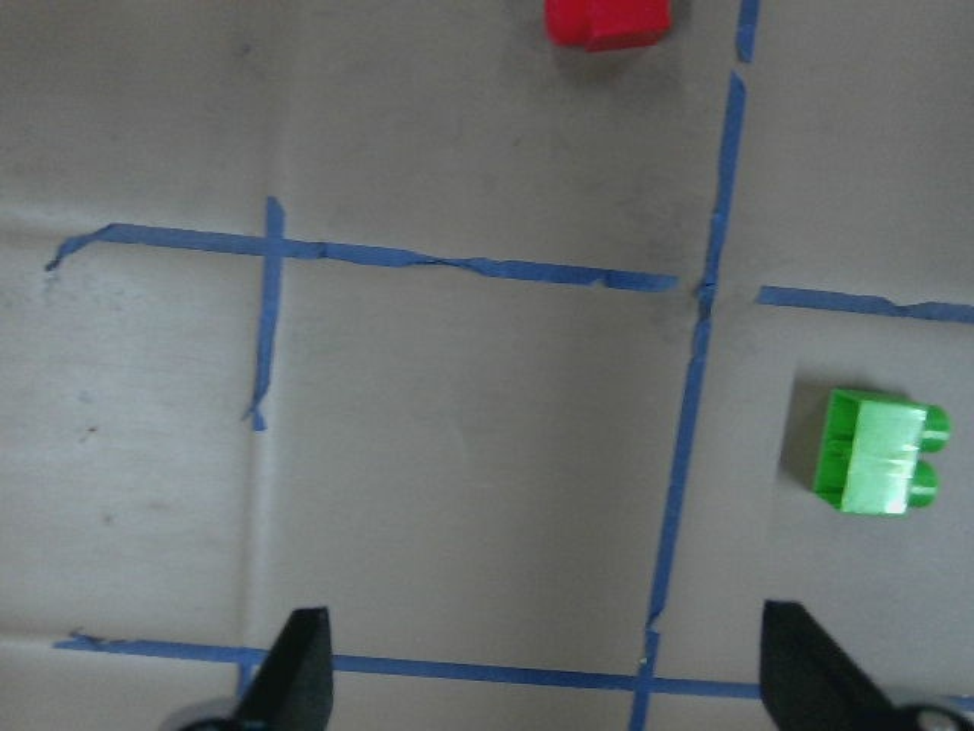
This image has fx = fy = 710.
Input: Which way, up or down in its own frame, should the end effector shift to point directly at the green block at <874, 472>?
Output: down
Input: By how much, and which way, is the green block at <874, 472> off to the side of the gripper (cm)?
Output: 19.2 cm right
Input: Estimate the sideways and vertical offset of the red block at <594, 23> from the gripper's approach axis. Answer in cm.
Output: 3.7 cm right, then 19.9 cm up
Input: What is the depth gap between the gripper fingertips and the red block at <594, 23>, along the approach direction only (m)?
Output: 0.199 m
